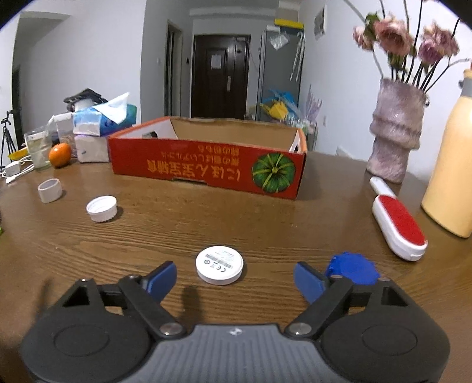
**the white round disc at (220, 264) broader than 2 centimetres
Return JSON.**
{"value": true}

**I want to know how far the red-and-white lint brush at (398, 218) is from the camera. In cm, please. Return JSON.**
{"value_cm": 22.8}

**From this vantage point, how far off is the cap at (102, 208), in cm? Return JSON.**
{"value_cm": 23.1}

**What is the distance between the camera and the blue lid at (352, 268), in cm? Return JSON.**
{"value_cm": 17.2}

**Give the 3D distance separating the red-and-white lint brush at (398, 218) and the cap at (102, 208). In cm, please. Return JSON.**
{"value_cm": 37.3}

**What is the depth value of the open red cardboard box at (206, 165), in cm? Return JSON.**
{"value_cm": 30.8}

